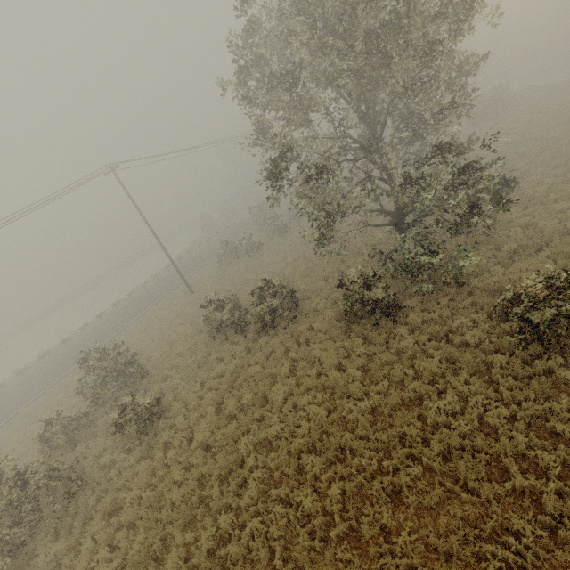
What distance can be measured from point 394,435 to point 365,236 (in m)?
15.5

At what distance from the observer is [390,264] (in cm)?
1232

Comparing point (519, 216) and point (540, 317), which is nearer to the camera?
point (540, 317)

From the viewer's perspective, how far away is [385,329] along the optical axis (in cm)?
1233

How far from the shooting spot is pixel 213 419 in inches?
466

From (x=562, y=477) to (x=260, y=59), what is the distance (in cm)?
1691

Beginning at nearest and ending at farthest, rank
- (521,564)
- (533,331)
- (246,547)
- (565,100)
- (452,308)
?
(521,564) → (246,547) → (533,331) → (452,308) → (565,100)

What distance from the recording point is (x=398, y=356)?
11.1m

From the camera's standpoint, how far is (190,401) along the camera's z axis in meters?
13.2

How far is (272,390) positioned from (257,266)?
15.2 metres

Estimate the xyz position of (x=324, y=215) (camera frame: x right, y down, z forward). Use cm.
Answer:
(162, -282, 1166)

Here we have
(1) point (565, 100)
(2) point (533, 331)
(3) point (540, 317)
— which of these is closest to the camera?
(3) point (540, 317)

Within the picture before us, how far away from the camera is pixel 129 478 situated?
11.4 m

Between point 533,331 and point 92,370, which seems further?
point 92,370

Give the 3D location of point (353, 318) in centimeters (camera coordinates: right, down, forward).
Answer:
(325, 159, 1360)

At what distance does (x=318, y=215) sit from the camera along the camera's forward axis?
1234cm

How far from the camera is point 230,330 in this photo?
17828mm

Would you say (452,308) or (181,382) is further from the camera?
(181,382)

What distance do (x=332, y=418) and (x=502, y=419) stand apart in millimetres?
4843

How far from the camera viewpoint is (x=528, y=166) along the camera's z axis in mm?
19250
